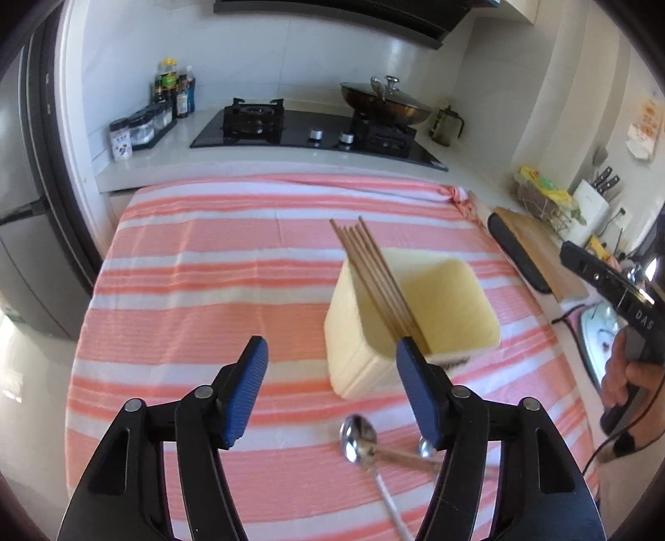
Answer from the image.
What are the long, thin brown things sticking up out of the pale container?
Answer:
They look like wooden chopsticks.
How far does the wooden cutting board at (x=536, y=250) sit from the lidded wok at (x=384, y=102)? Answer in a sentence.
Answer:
A straight line from the lidded wok at (x=384, y=102) to the wooden cutting board at (x=536, y=250) would be 57.5 centimeters long.
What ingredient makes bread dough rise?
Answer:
Yeast
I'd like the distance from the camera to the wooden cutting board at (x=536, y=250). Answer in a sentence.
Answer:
The wooden cutting board at (x=536, y=250) is at a depth of 48.3 centimeters.
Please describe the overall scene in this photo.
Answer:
This is a kitchen seen from behind a pair of black gripper fingers, with a counter running along the back and right side. In front is a surface covered with a pink and white striped cloth, holding a pale container and some metal spoons. A person's hand holding a black device is visible at the right edge.
